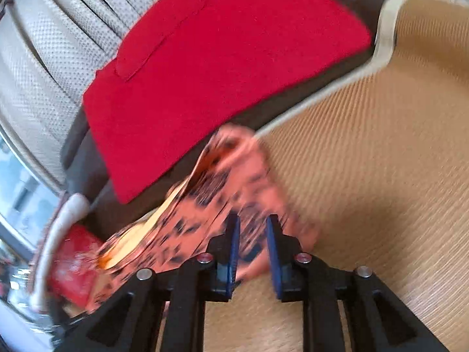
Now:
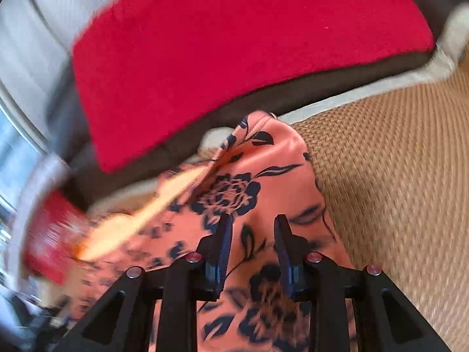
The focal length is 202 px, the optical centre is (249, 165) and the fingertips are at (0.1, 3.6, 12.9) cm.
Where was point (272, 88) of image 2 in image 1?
[243, 113]
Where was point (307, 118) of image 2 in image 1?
[270, 130]
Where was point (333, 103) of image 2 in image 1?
[289, 115]
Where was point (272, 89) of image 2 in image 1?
[243, 113]
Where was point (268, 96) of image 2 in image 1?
[242, 119]
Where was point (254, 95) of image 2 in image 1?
[231, 120]
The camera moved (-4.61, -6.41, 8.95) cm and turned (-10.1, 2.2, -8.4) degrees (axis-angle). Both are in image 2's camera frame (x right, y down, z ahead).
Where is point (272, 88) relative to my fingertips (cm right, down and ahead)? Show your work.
Match in image 1: (243, 113)
Lens distortion: small
Corrected for the turn = (243, 113) rotated by (10.1, -2.2, 8.4) degrees = (245, 72)
Shift in x = 245 - 272 = -27 px
Pixels from centre = 245 - 249 = -4 px
Depth = (focal length * move right - pixels from centre * move ahead) / shift = (202 * (-4.61) - (-4) * 8.95) / (-27) = (-931.22 - (-35.8)) / (-27) = -895.42 / (-27) = 33.2 cm
Right of the camera: about 3.9 cm
Down from the camera: about -13.3 cm
From the fingertips = (right, down, depth) - fingertips = (3.9, -13.3, 33.2) - (0.1, 3.6, 12.9) = (3.8, -16.9, 20.3) cm
Between the fingers? no
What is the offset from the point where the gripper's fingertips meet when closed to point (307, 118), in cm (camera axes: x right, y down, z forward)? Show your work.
Match in image 1: (270, 130)
Lens distortion: small
Corrected for the turn = (270, 130) rotated by (10.1, -2.2, 8.4) degrees = (271, 95)
Shift in x = 271 - 307 = -36 px
Pixels from centre = 271 - 249 = 22 px
Depth = (focal length * move right - pixels from centre * move ahead) / shift = (202 * (-4.61) - 22 * 8.95) / (-36) = (-931.22 - 196.9) / (-36) = -1128.12 / (-36) = 31.3 cm
Right of the camera: about 9.5 cm
Down from the camera: about -7.6 cm
From the fingertips = (right, down, depth) - fingertips = (9.5, -7.6, 31.3) - (0.1, 3.6, 12.9) = (9.4, -11.2, 18.4) cm
Between the fingers? no
